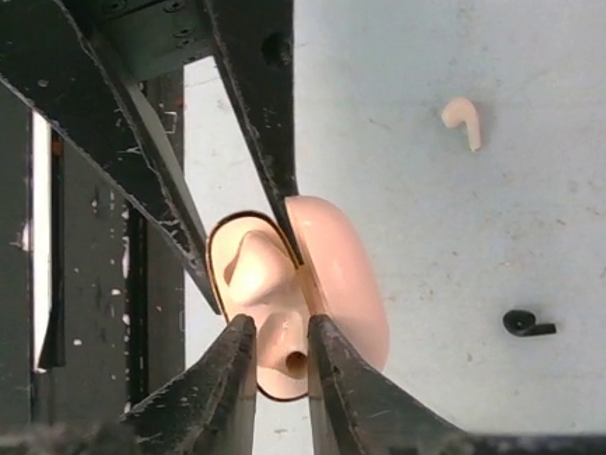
From where the picture was taken, point <553, 326> is about 34.2 centimetres away.
The distance between the lens and point <312, 186> is 35.8 centimetres.
As the crow flies, the cream earbud at <458, 109> to point <553, 326> is 13.4 centimetres.
Looking through the camera, point <52, 357> is about 35.7 centimetres away.
The cream earbud at <458, 109> appears at a camera distance of 34.6 centimetres.
